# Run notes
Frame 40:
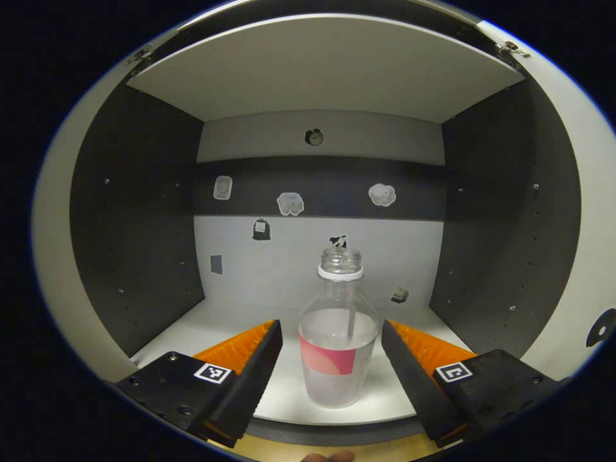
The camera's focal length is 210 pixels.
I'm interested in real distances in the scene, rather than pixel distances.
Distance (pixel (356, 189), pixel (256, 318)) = 311 millimeters
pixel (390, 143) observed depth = 307 millimeters
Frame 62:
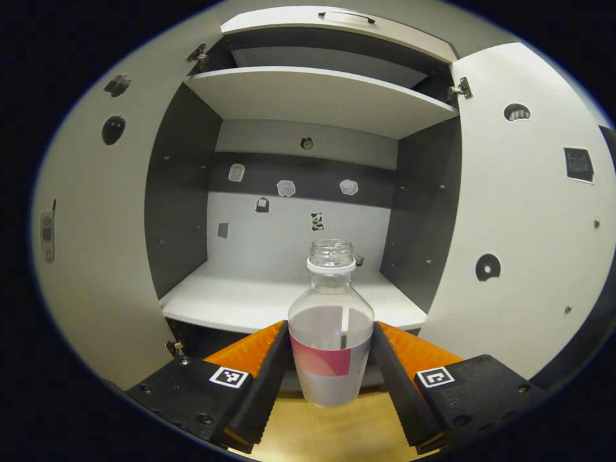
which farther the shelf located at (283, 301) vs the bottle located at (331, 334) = The shelf
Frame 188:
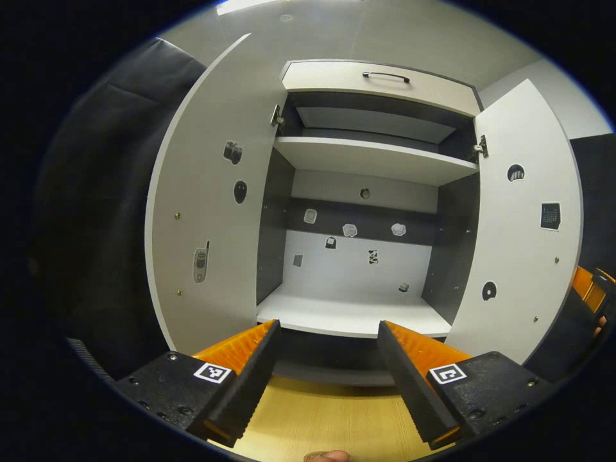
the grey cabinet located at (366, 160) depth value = 480 millimeters
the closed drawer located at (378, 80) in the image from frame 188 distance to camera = 345 millimeters
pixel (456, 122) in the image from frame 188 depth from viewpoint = 366 millimeters
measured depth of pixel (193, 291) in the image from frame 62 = 327 millimeters
